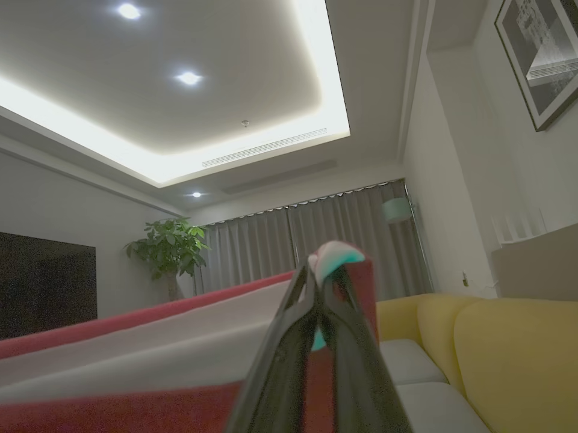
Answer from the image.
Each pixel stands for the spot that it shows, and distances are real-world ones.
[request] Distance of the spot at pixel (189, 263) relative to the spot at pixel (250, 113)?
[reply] 1.7 metres
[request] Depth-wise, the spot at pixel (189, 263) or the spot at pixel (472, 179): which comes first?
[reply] the spot at pixel (472, 179)
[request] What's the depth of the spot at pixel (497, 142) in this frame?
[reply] 1.6 metres
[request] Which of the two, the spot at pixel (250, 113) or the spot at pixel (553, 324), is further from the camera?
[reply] the spot at pixel (250, 113)
